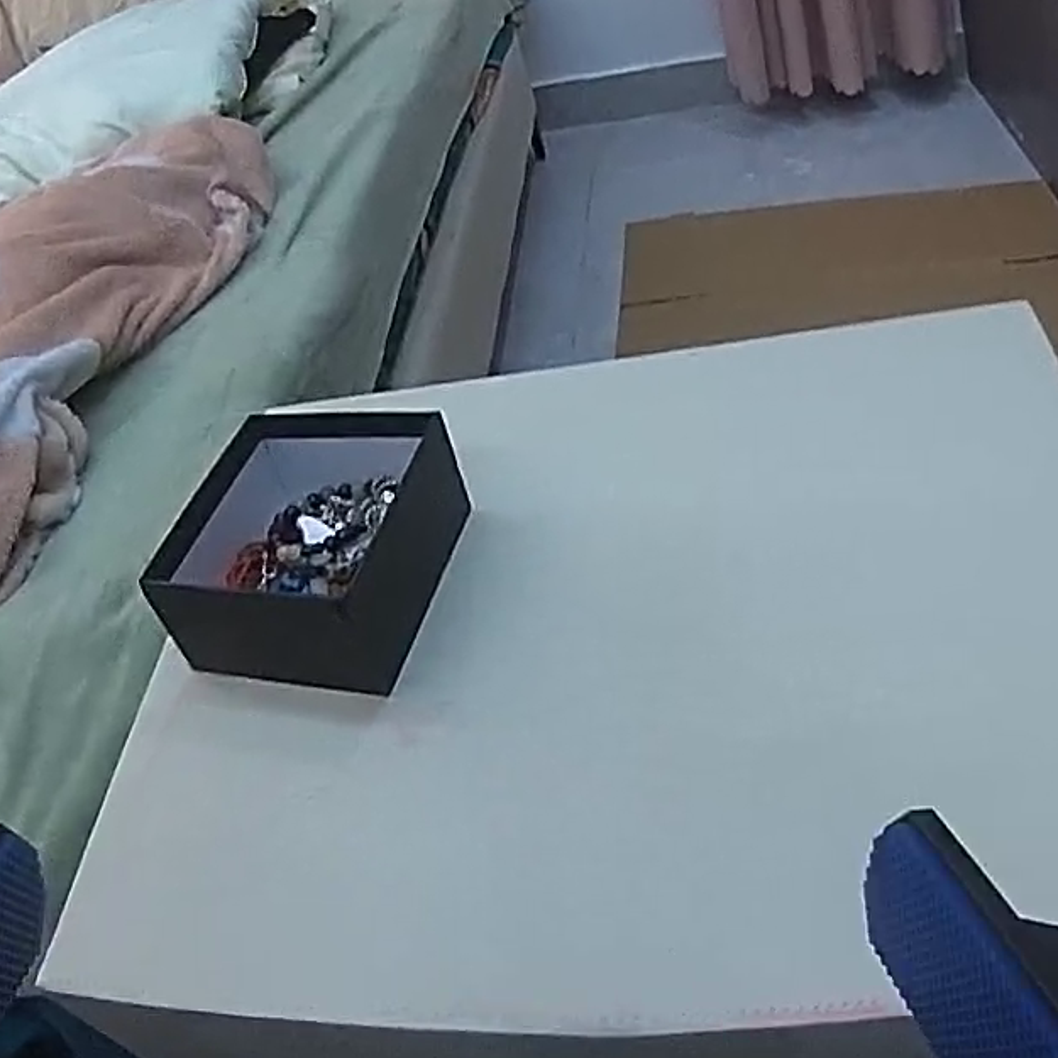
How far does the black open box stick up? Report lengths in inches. 2 inches
